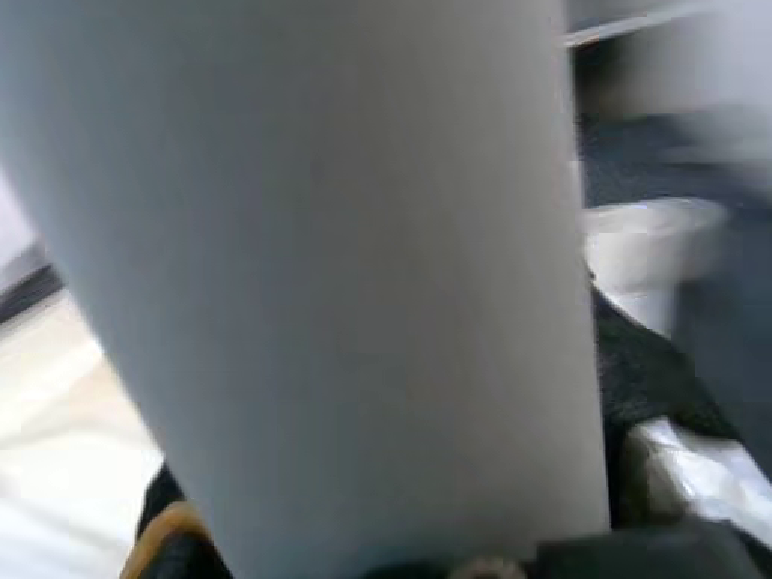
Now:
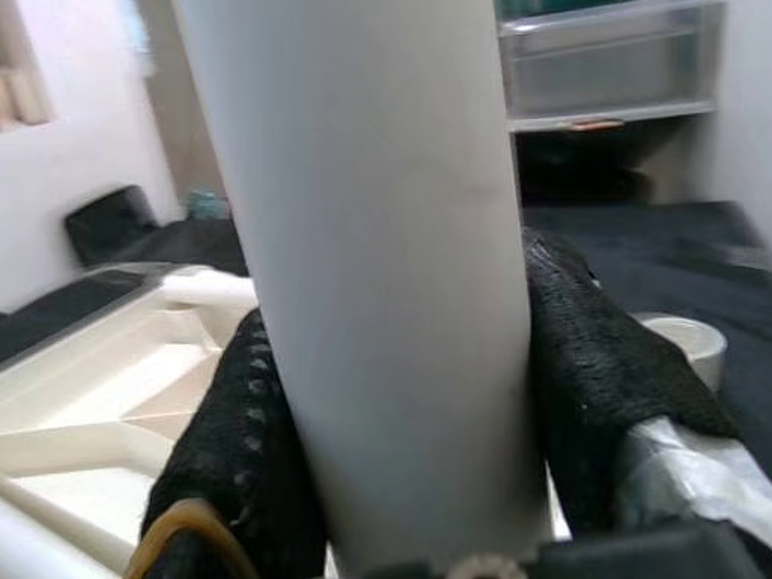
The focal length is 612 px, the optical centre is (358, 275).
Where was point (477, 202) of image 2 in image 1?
moved
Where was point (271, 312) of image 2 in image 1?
moved
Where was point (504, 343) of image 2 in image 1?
moved
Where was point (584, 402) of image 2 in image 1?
on the gripper
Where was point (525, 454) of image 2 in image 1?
on the gripper
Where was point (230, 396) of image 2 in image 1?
on the gripper
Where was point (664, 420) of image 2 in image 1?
on the gripper
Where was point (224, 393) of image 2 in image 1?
on the gripper
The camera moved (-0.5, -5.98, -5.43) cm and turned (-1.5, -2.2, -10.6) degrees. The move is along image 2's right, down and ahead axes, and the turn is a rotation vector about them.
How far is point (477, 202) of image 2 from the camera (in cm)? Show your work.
In image 1: it moved, so can't triangulate
Depth by eye ≈ 6.1 cm
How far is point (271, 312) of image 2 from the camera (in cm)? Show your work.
In image 1: it moved, so can't triangulate
Depth by eye ≈ 6.6 cm
